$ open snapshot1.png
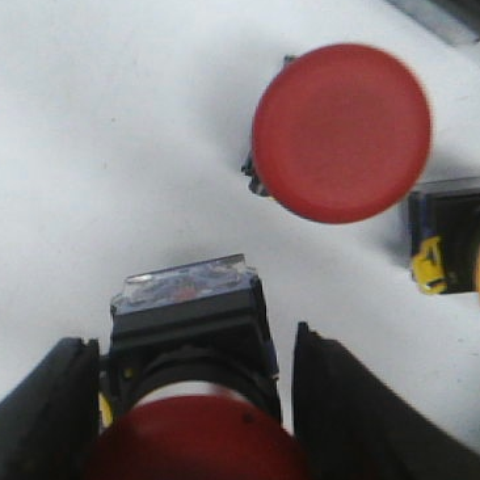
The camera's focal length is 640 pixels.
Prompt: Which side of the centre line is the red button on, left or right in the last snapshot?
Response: Right.

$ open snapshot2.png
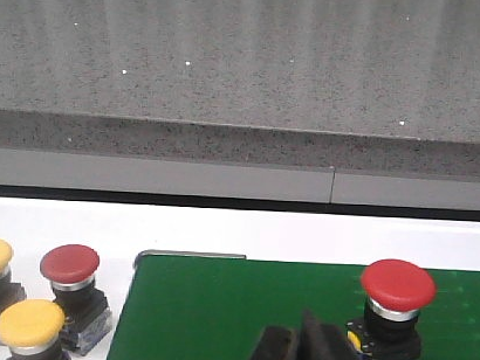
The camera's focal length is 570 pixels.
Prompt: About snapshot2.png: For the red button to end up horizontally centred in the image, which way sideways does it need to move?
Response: Left.

